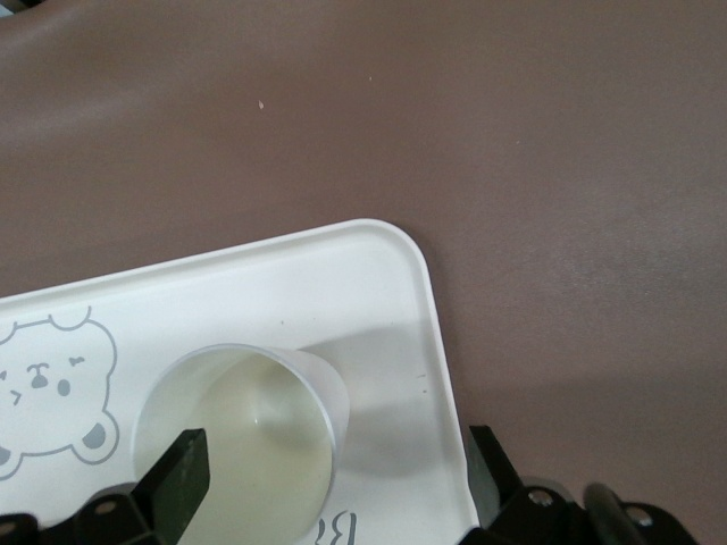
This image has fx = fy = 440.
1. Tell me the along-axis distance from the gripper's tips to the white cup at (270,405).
0.072 m.
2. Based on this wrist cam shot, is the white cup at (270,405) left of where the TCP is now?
yes
